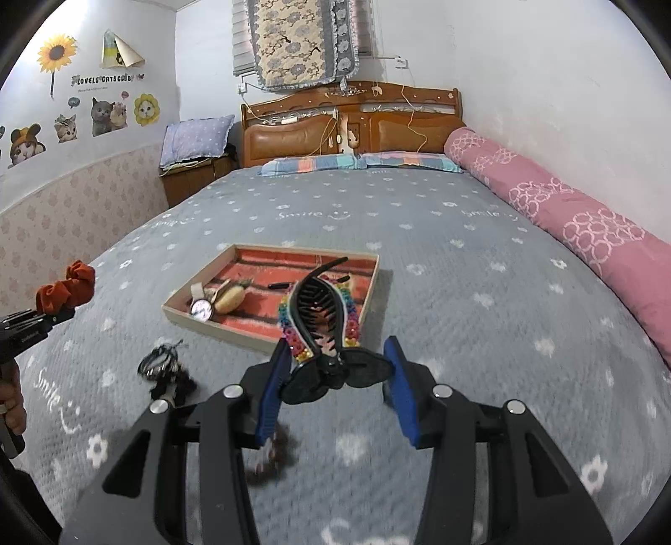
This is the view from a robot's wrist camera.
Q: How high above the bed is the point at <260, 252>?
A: 0.016m
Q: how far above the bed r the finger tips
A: 0.153m
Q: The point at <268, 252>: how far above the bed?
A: 0.017m
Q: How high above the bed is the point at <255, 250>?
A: 0.021m
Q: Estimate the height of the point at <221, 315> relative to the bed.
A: 0.000m
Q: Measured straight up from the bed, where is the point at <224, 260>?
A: 0.015m
